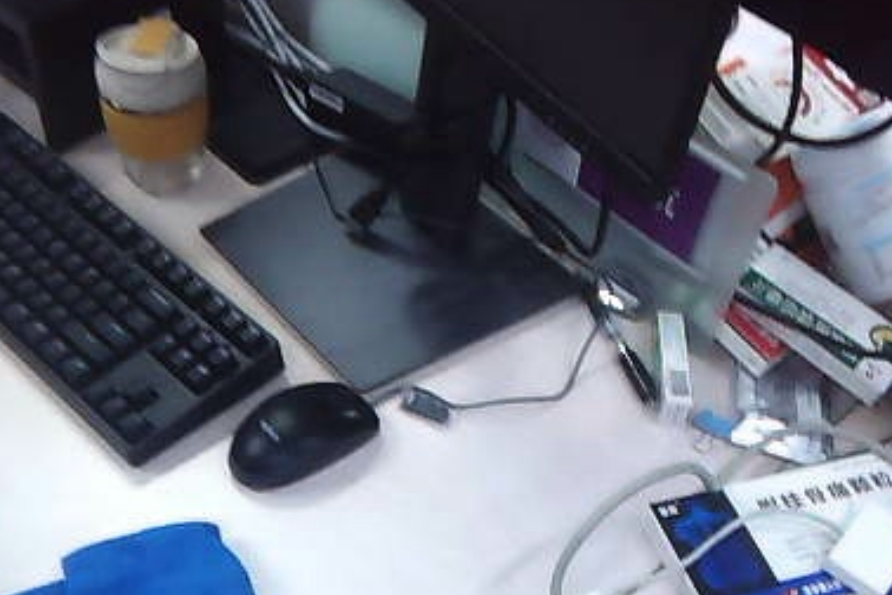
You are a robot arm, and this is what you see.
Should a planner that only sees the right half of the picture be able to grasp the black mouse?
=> no
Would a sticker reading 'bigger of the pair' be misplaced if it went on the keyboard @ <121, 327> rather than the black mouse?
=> no
